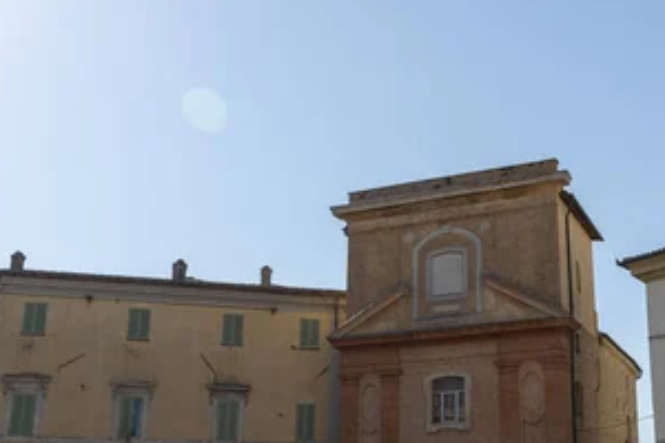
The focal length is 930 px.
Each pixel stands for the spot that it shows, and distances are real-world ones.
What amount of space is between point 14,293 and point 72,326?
7.37 feet

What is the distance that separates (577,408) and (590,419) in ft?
5.15

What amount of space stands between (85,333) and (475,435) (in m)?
13.9

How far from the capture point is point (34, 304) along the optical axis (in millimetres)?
33223

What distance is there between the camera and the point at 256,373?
3283 cm

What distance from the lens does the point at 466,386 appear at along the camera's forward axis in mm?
28764

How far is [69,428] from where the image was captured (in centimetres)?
3179

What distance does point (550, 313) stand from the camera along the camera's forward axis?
27.9 metres

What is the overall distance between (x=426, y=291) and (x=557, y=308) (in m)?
4.69

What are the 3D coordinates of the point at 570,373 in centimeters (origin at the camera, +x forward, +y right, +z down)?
(2778, 735, 469)

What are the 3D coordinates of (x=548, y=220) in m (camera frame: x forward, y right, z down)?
(29.61, 7.01, -0.05)

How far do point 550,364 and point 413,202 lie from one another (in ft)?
24.9

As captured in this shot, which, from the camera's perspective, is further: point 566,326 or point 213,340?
point 213,340

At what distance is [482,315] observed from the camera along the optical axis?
1157 inches

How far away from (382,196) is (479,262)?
4.54 m

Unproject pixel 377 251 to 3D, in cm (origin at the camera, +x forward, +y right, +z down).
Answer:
(3222, 159, 105)

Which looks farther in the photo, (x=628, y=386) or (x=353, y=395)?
(x=628, y=386)

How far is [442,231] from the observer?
102 ft

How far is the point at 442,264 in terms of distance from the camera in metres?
31.0

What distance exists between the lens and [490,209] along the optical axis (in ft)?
101
